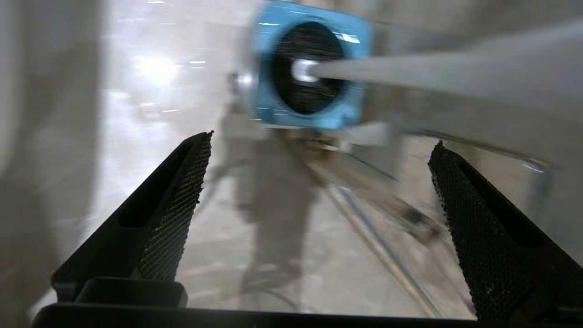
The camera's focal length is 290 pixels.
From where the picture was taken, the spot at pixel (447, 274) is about 54 cm away.
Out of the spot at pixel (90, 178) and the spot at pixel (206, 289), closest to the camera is the spot at pixel (90, 178).
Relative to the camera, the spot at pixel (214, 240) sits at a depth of 46 cm.
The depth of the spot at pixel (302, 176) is 47 cm.
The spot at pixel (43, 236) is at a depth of 40 cm.
